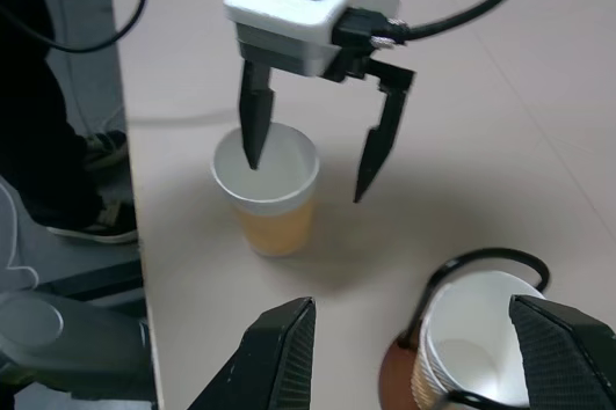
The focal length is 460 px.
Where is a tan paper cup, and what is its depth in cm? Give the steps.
Pixel: (274, 211)
Endpoints: (234, 207), (318, 162)
Span in the image = sqrt((318 - 234)^2 + (207 - 162)^2) = 95 px
Real span ≈ 6.3 cm
Depth = focal length * real span / span in the image = 460 * 6.3 / 95 = 30.5 cm
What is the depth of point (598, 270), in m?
0.382
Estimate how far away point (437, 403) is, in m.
0.240
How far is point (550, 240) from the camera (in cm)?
39.3
